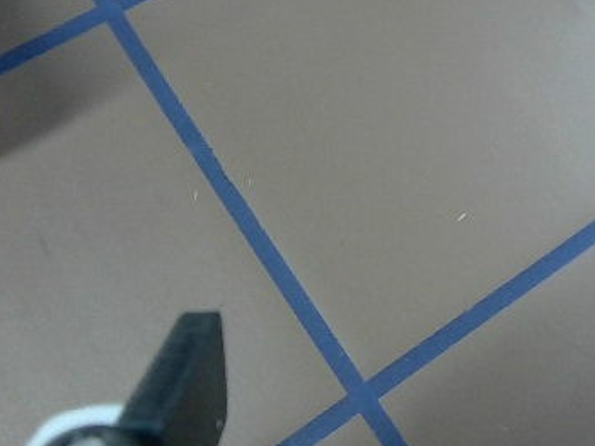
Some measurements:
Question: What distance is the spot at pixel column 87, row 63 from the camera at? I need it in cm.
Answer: Somewhere near 42.1 centimeters.

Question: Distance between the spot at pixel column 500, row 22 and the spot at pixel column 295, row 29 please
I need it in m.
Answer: Around 0.116 meters, point to point.

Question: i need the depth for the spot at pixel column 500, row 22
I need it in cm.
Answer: Approximately 43.1 centimeters.

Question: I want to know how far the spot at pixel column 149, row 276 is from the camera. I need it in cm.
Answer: 38.3 centimeters or so.

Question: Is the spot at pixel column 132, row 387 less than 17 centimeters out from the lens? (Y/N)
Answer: N.

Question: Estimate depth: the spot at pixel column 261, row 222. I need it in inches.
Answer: Roughly 15.4 inches.

